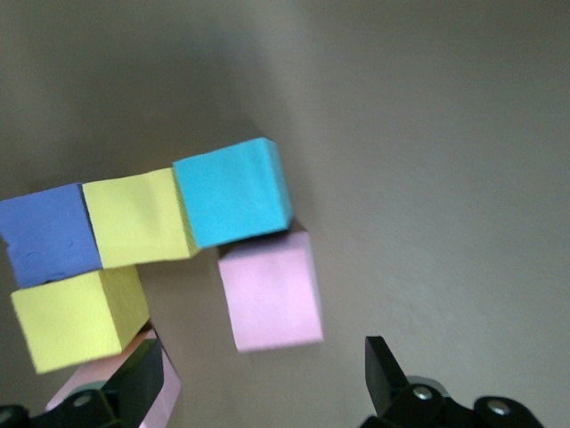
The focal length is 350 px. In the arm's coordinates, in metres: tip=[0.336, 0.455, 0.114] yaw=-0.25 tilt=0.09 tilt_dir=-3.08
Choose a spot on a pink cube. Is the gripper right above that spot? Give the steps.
Pink cube: at (272, 289)
Where the gripper would land: (277, 293)
Error right in the image ~ -0.004 m
Error up in the image ~ 0.002 m
Image right, in the arm's axes = (cos(yaw), sin(yaw)) = (cos(-0.25), sin(-0.25)) = (0.969, -0.247)
Image up, in the arm's axes = (-sin(yaw), cos(yaw)) = (0.247, 0.969)
Move = error right * image right + error up * image up = -0.004 * (0.969, -0.247) + 0.002 * (0.247, 0.969) = (-0.003, 0.003) m
Goal = tip + move = (0.336, 0.455) + (-0.003, 0.003) = (0.333, 0.458) m
Distance to move = sqrt((-0.003)**2 + 0.003**2) = 0.004 m
Lined up (within 0.02 m)? 0.004 < 0.02, so yes
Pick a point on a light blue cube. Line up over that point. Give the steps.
Light blue cube: at (233, 191)
Where the gripper would land: (277, 293)
Error right in the image ~ -0.025 m
Error up in the image ~ 0.067 m
Image right, in the arm's axes = (cos(yaw), sin(yaw)) = (cos(-0.25), sin(-0.25)) = (0.969, -0.247)
Image up, in the arm's axes = (-sin(yaw), cos(yaw)) = (0.247, 0.969)
Move = error right * image right + error up * image up = -0.025 * (0.969, -0.247) + 0.067 * (0.247, 0.969) = (-0.008, 0.071) m
Goal = tip + move = (0.336, 0.455) + (-0.008, 0.071) = (0.328, 0.526) m
Distance to move = sqrt((-0.008)**2 + 0.071**2) = 0.071 m
Lined up to begin with (within 0.02 m)? 0.071 >= 0.02, so no
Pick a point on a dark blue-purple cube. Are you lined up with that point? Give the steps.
Dark blue-purple cube: at (49, 234)
Where the gripper would land: (277, 293)
Error right in the image ~ -0.149 m
Error up in the image ~ 0.039 m
Image right, in the arm's axes = (cos(yaw), sin(yaw)) = (cos(-0.25), sin(-0.25)) = (0.969, -0.247)
Image up, in the arm's axes = (-sin(yaw), cos(yaw)) = (0.247, 0.969)
Move = error right * image right + error up * image up = -0.149 * (0.969, -0.247) + 0.039 * (0.247, 0.969) = (-0.135, 0.075) m
Goal = tip + move = (0.336, 0.455) + (-0.135, 0.075) = (0.201, 0.530) m
Distance to move = sqrt((-0.135)**2 + 0.075**2) = 0.154 m
Lined up (within 0.02 m)? 0.154 >= 0.02, so no
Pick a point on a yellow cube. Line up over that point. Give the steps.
Yellow cube: at (141, 217)
Where the gripper would land: (277, 293)
Error right in the image ~ -0.086 m
Error up in the image ~ 0.050 m
Image right, in the arm's axes = (cos(yaw), sin(yaw)) = (cos(-0.25), sin(-0.25)) = (0.969, -0.247)
Image up, in the arm's axes = (-sin(yaw), cos(yaw)) = (0.247, 0.969)
Move = error right * image right + error up * image up = -0.086 * (0.969, -0.247) + 0.050 * (0.247, 0.969) = (-0.071, 0.070) m
Goal = tip + move = (0.336, 0.455) + (-0.071, 0.070) = (0.265, 0.525) m
Distance to move = sqrt((-0.071)**2 + 0.070**2) = 0.100 m
Lined up to begin with (within 0.02 m)? 0.100 >= 0.02, so no
